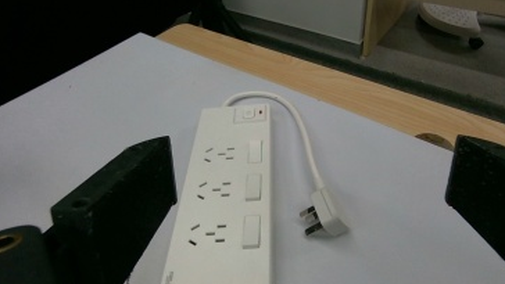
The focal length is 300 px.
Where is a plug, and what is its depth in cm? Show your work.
Location: (323, 214)
Edges: (315, 191), (327, 232)
Span in pixels = sqrt((327 - 315)^2 + (232 - 191)^2) = 43 px
Actual span ≈ 3.6 cm
Depth = focal length * actual span / span in pixels = 300 * 3.6 / 43 = 25.1 cm
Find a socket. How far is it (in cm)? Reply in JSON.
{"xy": [219, 252], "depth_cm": 24.3}
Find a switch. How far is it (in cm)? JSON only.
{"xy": [250, 240], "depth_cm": 24.8}
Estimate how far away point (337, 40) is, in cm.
158.1
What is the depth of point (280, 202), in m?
0.299
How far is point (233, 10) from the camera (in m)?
1.872
